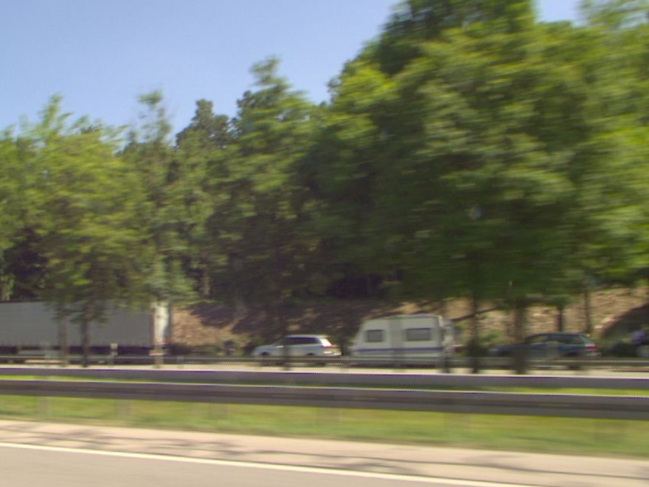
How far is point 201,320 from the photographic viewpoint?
6195cm

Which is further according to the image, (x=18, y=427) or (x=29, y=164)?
(x=29, y=164)

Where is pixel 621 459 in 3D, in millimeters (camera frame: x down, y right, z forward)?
(2612, 3630, 10767)

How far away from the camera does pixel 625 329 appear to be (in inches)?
2033

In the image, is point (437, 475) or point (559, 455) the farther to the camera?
point (559, 455)

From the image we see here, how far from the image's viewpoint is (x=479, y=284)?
69.4 feet

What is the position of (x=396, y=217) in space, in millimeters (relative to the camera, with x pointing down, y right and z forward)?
(-612, 1749, 21833)

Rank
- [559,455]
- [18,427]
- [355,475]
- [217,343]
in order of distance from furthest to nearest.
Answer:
1. [217,343]
2. [18,427]
3. [559,455]
4. [355,475]

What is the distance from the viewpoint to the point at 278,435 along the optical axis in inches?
489

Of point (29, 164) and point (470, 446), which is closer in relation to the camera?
point (470, 446)

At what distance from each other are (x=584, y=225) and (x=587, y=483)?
12.2 meters

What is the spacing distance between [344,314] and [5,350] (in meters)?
23.9

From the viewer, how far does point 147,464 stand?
30.4 ft

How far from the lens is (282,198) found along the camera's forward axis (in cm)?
2768

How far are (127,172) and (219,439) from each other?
2468 cm

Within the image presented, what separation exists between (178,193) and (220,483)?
83.0 ft

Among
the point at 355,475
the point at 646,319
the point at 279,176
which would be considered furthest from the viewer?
the point at 646,319

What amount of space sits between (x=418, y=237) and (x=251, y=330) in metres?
35.4

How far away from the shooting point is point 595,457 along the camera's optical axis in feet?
35.8

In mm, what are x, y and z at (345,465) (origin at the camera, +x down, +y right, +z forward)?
(2532, 251, 9678)

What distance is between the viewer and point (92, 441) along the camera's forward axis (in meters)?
11.5

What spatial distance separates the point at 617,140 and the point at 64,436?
1369cm

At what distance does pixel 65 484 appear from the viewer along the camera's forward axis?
7.86 m
